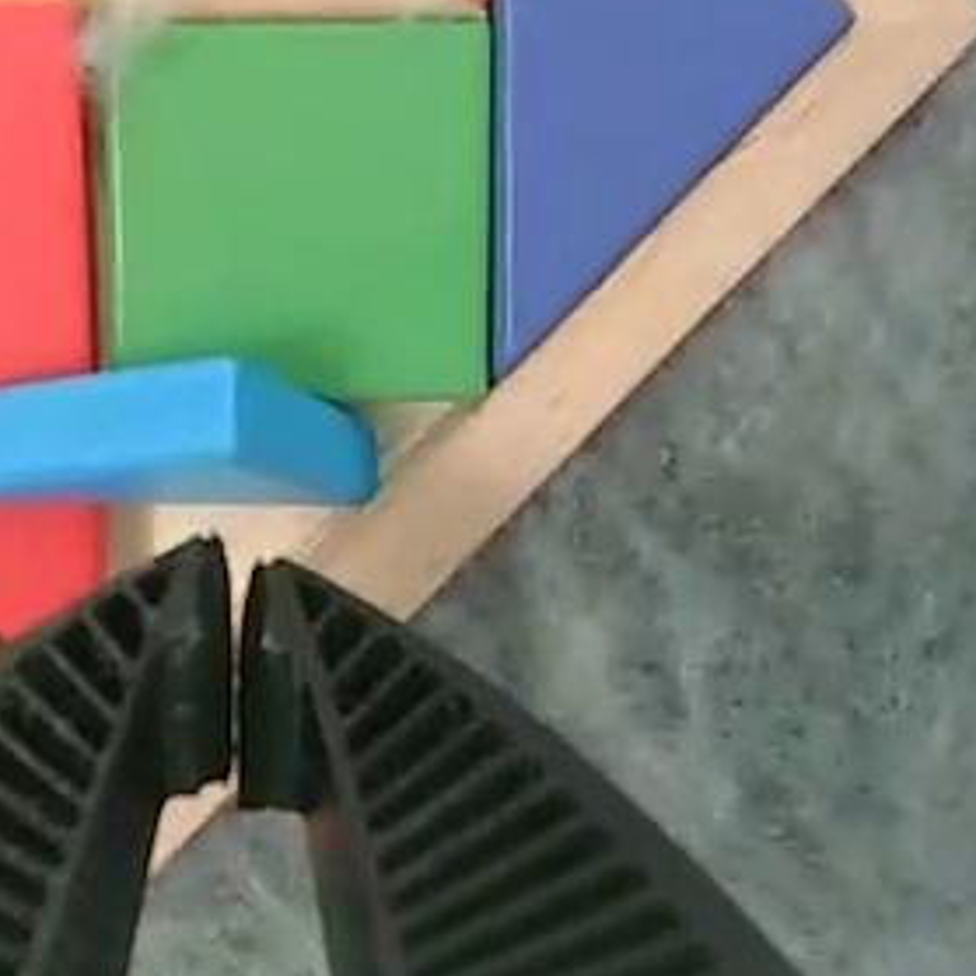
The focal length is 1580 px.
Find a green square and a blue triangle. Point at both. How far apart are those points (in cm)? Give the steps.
Green square: pixel (295, 225), depth ≈ 15.5 cm
Blue triangle: pixel (659, 15), depth ≈ 15.9 cm
Difference in the image plane ≈ 4.2 cm
Depth difference = 15.9 − 15.5 = 0.4 cm
Total distance = √(difference in the image plane² + depth difference²) = √(4.2² + 0.4²) = 4.2 cm
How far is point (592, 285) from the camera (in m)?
0.160
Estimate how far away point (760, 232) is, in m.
0.162
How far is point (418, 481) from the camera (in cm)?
16.1
